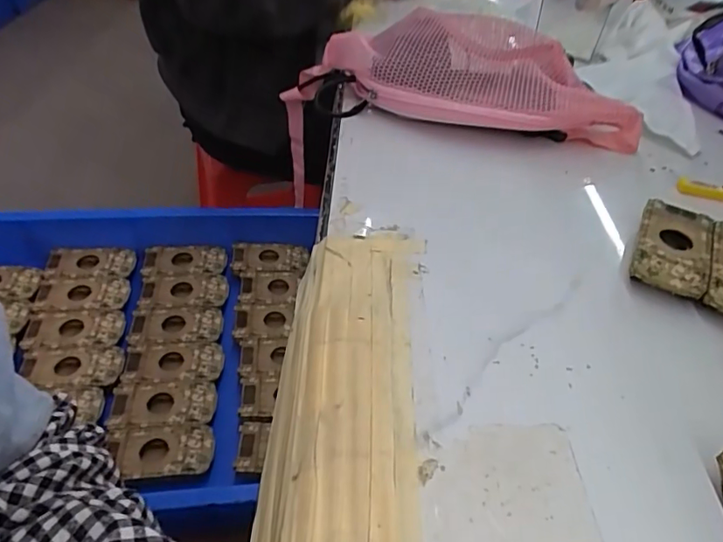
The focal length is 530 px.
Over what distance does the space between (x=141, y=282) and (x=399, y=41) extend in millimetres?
406

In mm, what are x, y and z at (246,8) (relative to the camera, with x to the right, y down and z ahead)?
(-149, -344, 699)

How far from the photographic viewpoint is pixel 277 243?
70.2 cm

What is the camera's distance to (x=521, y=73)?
515 millimetres

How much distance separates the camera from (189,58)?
0.753 meters

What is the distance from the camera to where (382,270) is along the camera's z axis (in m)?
0.376

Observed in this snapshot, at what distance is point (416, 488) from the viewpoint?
0.863ft

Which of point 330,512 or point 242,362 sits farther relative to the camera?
point 242,362

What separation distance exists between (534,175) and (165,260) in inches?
17.90

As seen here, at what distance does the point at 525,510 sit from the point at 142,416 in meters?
0.401

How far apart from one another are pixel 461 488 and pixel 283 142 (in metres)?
0.640

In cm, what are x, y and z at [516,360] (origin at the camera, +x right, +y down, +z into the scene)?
(9.7, 5.6, 32.5)

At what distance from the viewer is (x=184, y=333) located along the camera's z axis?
0.599 meters

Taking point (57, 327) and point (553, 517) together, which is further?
point (57, 327)

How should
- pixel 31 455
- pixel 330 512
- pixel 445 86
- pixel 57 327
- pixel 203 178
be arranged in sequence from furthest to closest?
pixel 203 178 → pixel 57 327 → pixel 445 86 → pixel 31 455 → pixel 330 512

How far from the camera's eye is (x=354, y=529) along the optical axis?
242mm

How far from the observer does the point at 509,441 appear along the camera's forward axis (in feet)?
0.937

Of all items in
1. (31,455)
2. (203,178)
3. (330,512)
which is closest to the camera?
(330,512)

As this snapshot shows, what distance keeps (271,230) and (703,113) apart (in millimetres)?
529

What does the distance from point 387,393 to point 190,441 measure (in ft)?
0.950

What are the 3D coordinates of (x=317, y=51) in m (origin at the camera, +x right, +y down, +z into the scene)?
(-0.063, -0.320, 0.771)

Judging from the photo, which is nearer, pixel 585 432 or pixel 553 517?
pixel 553 517

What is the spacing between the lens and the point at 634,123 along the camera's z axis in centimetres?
50.0
